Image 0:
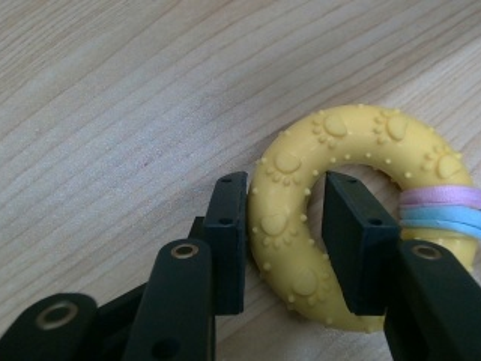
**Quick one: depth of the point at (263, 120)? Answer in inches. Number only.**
4.7

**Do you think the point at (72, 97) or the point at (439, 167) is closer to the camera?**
point at (439, 167)

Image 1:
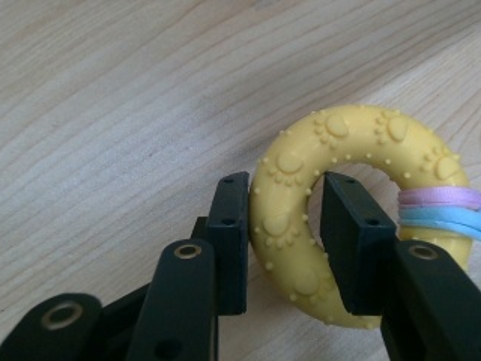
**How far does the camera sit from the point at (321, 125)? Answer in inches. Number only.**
3.3

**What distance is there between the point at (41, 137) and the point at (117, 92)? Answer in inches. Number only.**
1.4

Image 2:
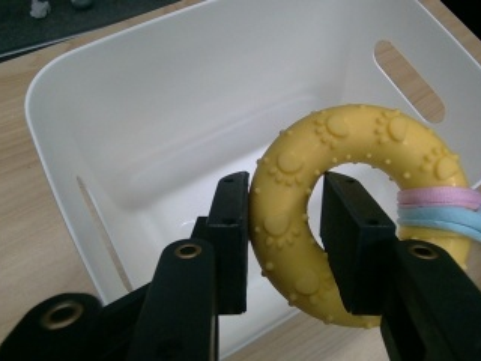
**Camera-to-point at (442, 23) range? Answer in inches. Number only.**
16.8

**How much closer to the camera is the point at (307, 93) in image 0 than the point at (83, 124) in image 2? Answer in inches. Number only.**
3.9

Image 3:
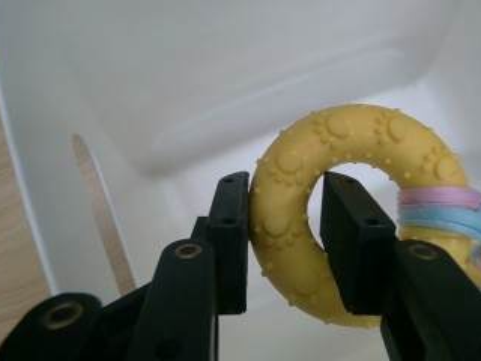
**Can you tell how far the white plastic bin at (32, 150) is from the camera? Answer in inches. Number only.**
4.1

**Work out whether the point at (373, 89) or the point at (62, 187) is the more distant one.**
point at (373, 89)

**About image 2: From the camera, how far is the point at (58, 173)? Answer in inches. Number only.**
6.7

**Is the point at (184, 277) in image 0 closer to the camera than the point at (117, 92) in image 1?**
yes

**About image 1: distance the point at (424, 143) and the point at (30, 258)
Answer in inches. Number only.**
5.6

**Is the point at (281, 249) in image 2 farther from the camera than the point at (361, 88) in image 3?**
no

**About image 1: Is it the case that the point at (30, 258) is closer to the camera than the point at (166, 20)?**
yes

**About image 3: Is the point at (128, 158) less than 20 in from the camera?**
yes

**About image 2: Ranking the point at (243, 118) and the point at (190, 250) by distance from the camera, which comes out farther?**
point at (243, 118)

